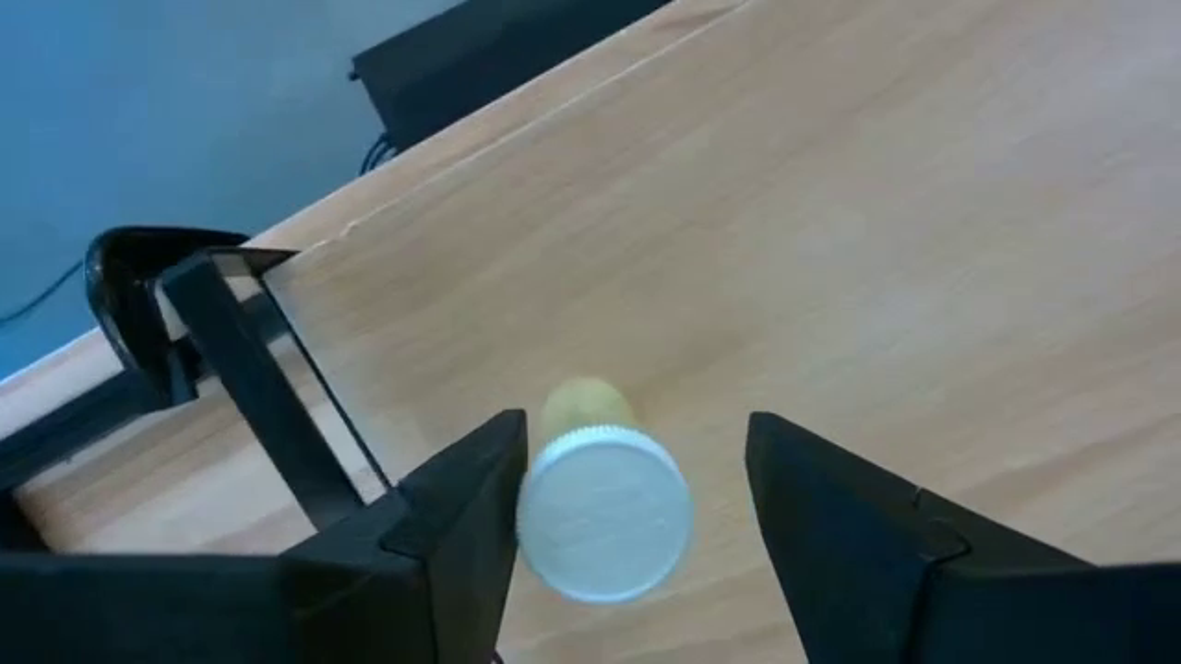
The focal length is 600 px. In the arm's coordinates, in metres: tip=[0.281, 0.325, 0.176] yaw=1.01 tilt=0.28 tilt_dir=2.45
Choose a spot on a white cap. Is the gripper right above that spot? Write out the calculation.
White cap: pixel (604, 508)
Where the gripper would land: (649, 441)
Error right in the picture ≈ -0.009 m
Error up in the picture ≈ -0.006 m
Picture right, in the arm's axes = (cos(yaw), sin(yaw)) = (cos(1.01), sin(1.01)) = (0.532, 0.847)
Picture up, in the arm's axes = (-sin(yaw), cos(yaw)) = (-0.847, 0.532)
Move = error right × picture right + error up × picture up = -0.009 × (0.532, 0.847) + (-0.006) × (-0.847, 0.532) = (0.000, -0.011) m
New position = tip + move = (0.281, 0.325) + (0.000, -0.011) = (0.281, 0.314) m
Length of the move = √(0.000² + (-0.011)²) = 0.011 m
Lined up (within 0.02 m)? 0.011 < 0.02, so yes
